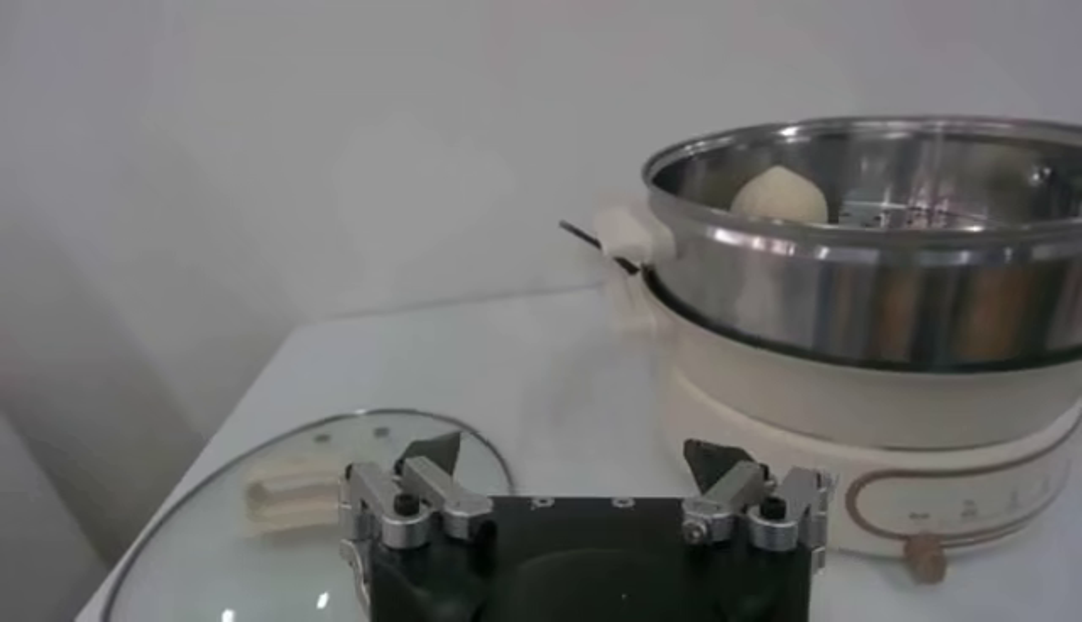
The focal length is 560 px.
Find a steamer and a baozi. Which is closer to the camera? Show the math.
Steamer: at (881, 288), depth ≈ 24.5 cm
Baozi: at (778, 195), depth ≈ 41.0 cm
Comparison: 24.5 < 41.0
Closer to the camera: steamer
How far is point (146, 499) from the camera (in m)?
0.83
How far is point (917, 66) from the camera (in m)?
0.61
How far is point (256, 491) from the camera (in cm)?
37.6
